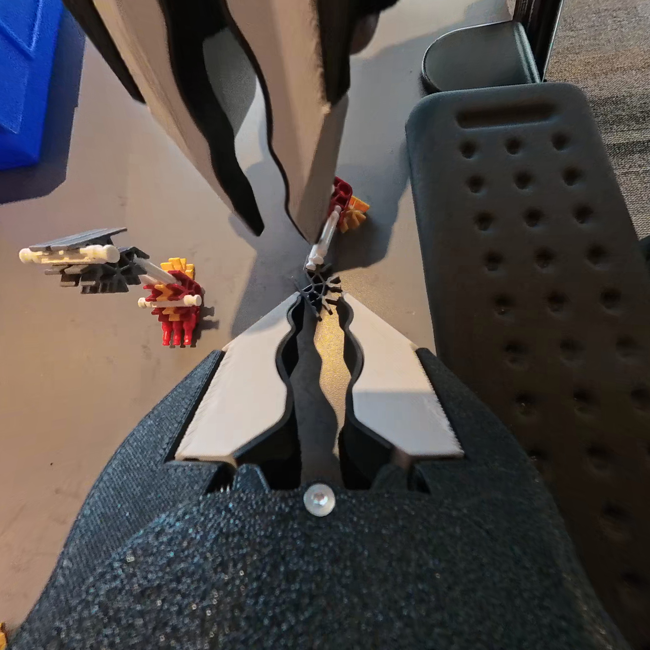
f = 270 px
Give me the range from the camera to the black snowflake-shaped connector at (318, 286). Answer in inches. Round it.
Close to 6 in.
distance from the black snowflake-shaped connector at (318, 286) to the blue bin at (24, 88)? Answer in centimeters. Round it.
The distance is about 23 cm.
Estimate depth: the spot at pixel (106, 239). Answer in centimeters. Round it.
Estimated at 11 cm.
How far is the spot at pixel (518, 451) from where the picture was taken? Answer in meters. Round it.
0.06 m or so.
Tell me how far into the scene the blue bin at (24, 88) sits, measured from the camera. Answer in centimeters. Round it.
The camera is 17 cm from the blue bin at (24, 88).
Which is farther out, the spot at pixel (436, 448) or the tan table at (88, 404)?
The more distant is the tan table at (88, 404).
